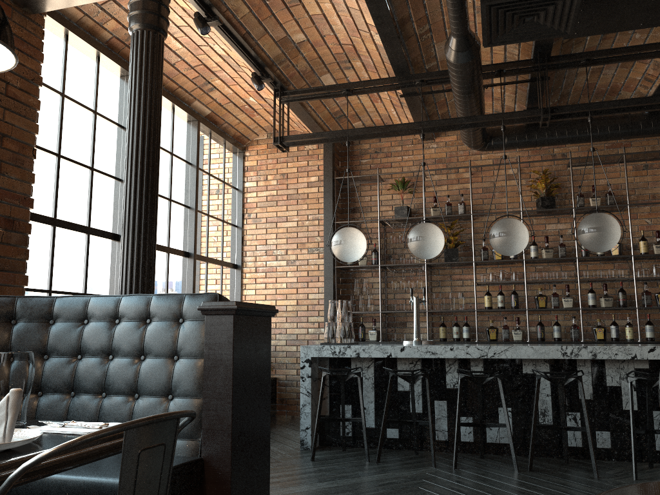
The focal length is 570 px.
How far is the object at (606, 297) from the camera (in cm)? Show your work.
Opposite edges: (605, 283), (605, 308)
True span ≈ 27.9 cm
Span in the image = 308 - 283 = 25 px
Distance from the camera = focal length × true span / span in the image = 570 × 27.9 / 25 = 636.1 cm
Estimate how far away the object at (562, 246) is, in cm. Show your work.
Opposite edges: (561, 234), (561, 258)
True span ≈ 26.8 cm
Span in the image = 258 - 234 = 24 px
Distance from the camera = focal length × true span / span in the image = 570 × 26.8 / 24 = 636.5 cm
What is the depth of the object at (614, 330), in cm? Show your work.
Opposite edges: (613, 315), (615, 341)
True span ≈ 29.1 cm
Span in the image = √((615 - 613)² + (341 - 315)²) = 26 px
Distance from the camera = focal length × true span / span in the image = 570 × 29.1 / 26 = 638.0 cm
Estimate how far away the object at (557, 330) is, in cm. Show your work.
Opposite edges: (555, 315), (557, 342)
True span ≈ 30.8 cm
Span in the image = √((557 - 555)² + (342 - 315)²) = 27 px
Distance from the camera = focal length × true span / span in the image = 570 × 30.8 / 27 = 650.2 cm
